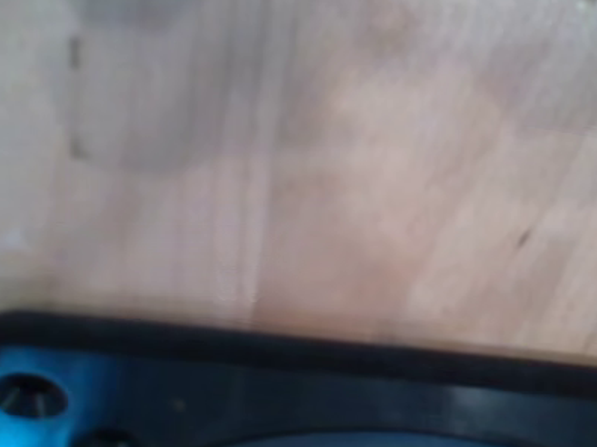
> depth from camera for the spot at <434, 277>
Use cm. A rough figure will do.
13 cm
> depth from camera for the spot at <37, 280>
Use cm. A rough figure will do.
13 cm
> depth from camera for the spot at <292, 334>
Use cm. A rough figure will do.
14 cm
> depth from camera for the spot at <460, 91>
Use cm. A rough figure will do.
11 cm
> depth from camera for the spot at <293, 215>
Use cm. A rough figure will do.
12 cm
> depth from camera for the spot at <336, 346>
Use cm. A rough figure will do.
14 cm
